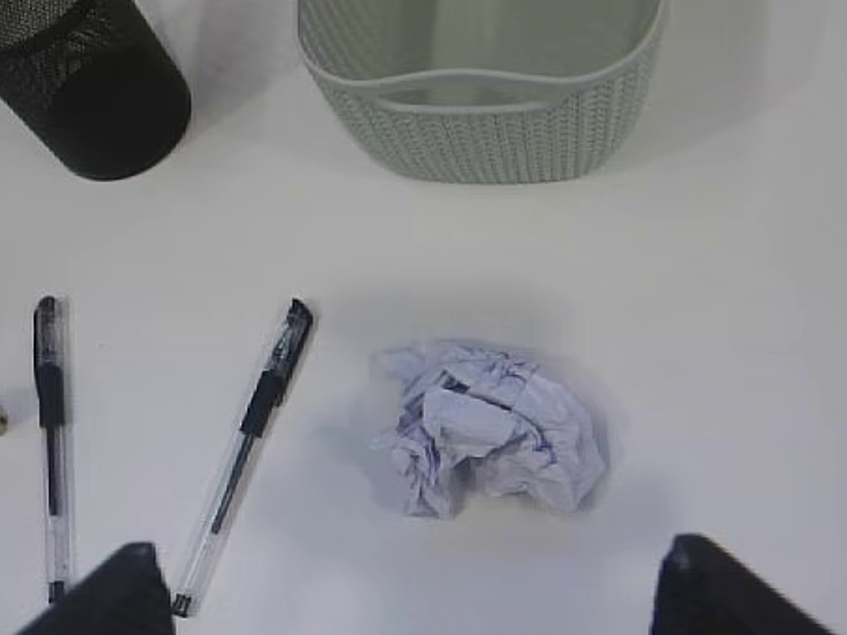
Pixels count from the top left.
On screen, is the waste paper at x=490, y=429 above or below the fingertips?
above
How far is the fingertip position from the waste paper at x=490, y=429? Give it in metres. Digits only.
0.234
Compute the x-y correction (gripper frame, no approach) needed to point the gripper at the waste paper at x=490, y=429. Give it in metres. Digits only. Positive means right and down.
(0.037, 0.093)
